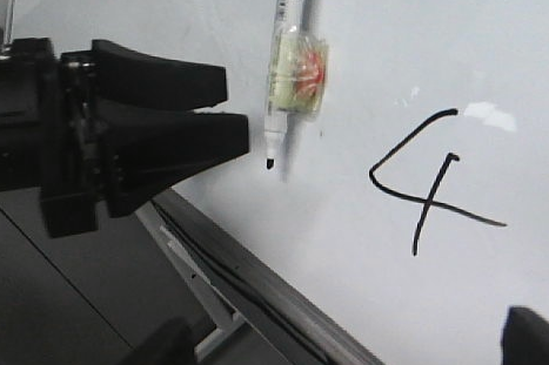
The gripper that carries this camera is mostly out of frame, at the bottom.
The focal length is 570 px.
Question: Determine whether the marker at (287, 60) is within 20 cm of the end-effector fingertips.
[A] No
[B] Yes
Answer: A

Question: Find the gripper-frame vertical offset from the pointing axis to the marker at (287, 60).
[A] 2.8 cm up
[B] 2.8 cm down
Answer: A

